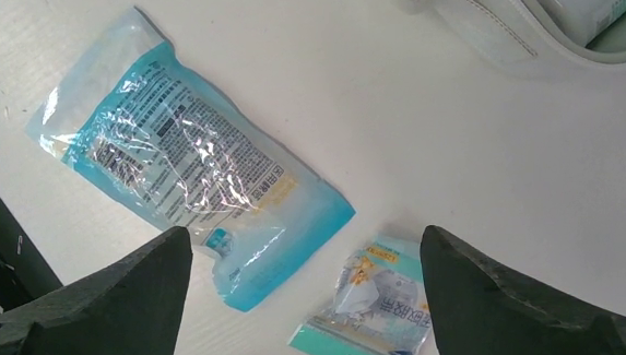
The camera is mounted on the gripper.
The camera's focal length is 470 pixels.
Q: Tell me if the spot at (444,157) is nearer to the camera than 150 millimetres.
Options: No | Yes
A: No
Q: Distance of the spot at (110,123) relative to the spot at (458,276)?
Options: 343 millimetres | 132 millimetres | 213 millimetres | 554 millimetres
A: 213 millimetres
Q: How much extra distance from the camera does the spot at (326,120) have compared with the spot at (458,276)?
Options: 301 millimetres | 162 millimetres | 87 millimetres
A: 162 millimetres
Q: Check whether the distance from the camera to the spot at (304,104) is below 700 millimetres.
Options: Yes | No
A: Yes
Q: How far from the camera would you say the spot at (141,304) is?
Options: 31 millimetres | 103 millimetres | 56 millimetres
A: 103 millimetres
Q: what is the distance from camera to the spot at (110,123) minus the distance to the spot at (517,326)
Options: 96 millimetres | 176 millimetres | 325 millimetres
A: 176 millimetres
